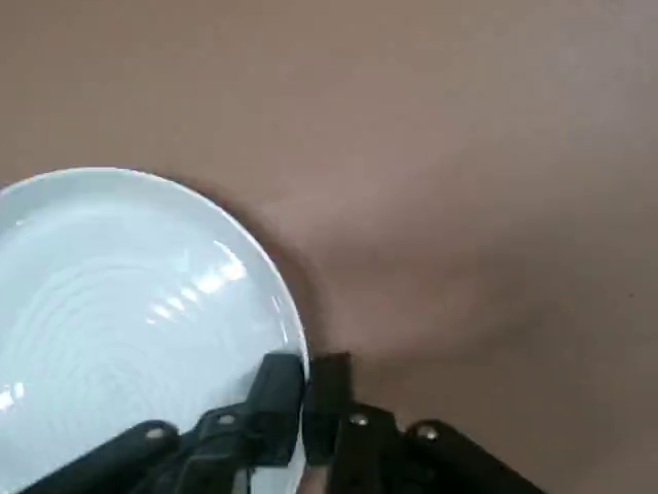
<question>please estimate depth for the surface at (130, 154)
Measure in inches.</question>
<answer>7.1 inches</answer>
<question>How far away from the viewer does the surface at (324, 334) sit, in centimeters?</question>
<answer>17.3 centimeters</answer>
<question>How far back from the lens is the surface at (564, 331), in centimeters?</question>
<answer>16.5 centimeters</answer>
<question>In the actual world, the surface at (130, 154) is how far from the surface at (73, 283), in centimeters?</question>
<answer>6.2 centimeters</answer>
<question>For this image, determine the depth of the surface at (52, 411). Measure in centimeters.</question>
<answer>17.5 centimeters</answer>
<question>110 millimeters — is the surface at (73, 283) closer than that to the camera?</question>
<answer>no</answer>
